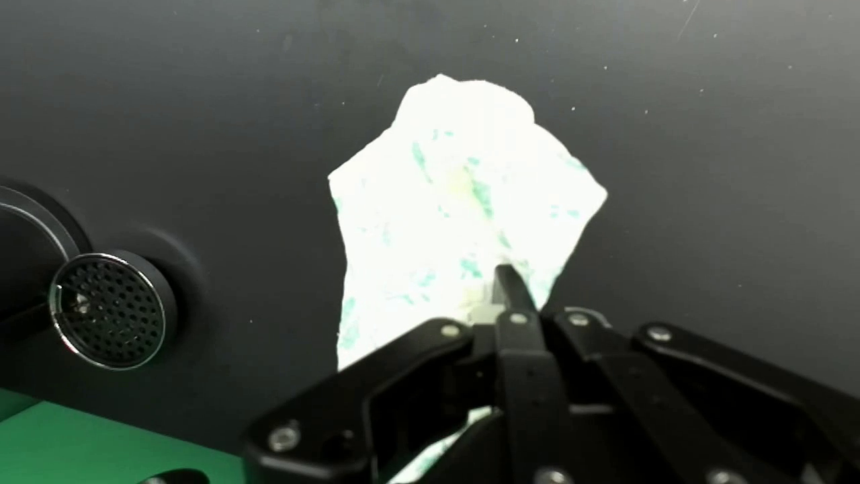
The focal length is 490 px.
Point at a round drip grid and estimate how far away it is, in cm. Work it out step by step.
Position in the image: (111, 309)
Edges: (61, 267), (161, 347)
Size in pixels = √((161 − 61)² + (347 − 267)²) = 128 px
Physical size ≈ 8.8 cm
Depth = focal length × physical size ÷ size in pixels = 490 × 8.8 ÷ 128 = 33.7 cm
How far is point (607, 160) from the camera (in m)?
0.324
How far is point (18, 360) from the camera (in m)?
0.414
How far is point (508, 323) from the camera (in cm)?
12.5
